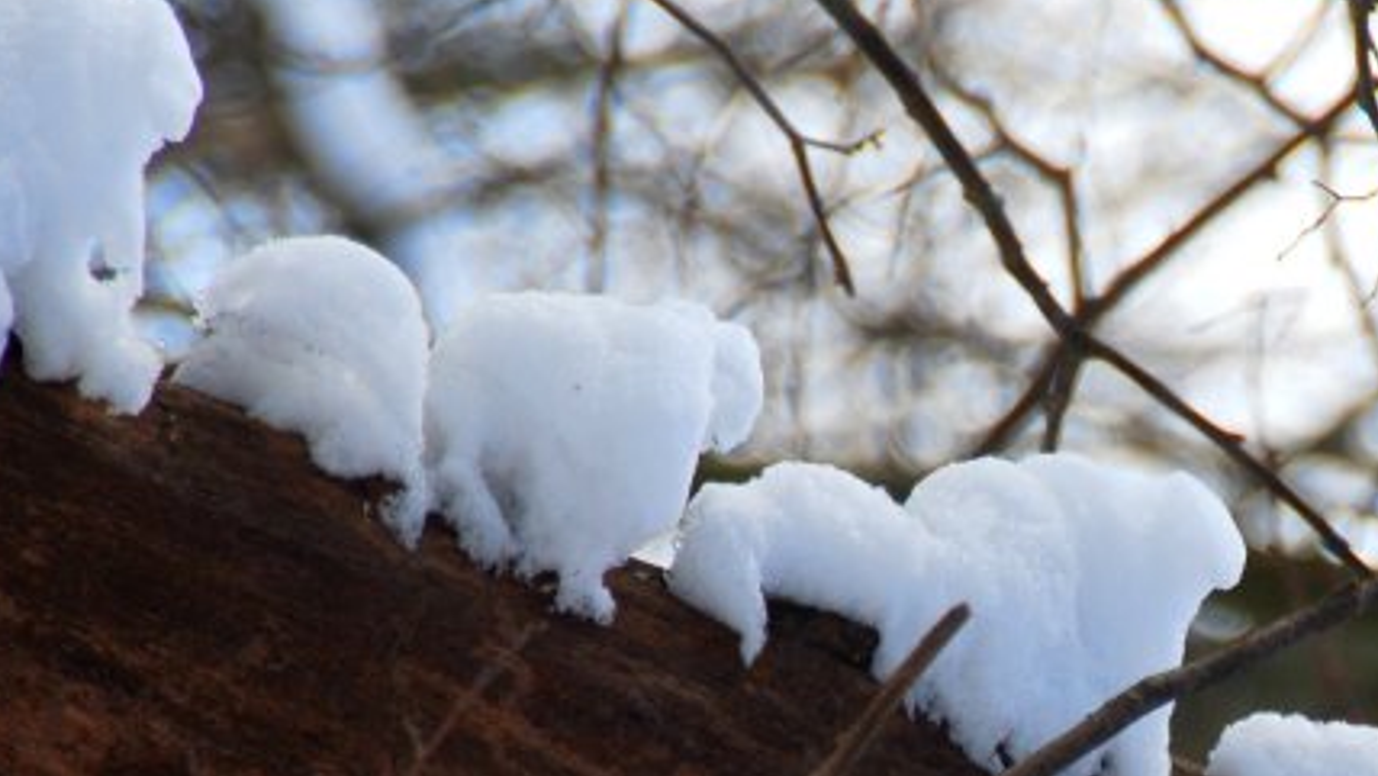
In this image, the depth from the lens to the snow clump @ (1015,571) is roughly 85.8 centimeters.
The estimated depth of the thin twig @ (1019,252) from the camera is 113.0 centimeters.
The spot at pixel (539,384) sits 82.0 centimeters from the camera.
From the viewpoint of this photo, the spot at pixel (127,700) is 78.8 centimeters away.
